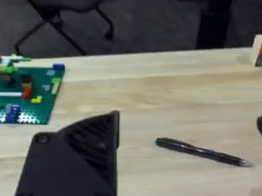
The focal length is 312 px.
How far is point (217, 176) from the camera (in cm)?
44.8
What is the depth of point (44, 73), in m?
0.64
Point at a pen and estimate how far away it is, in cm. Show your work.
Position in the image: (203, 152)
Opposite edges: (156, 140), (250, 163)
Size in pixels = sqrt((250 - 156)**2 + (163 - 140)**2) = 97 px
Real size ~ 14.1 cm
Distance from the camera = focal length * real size / size in pixels = 312 * 14.1 / 97 = 45.4 cm
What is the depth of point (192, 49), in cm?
229.8
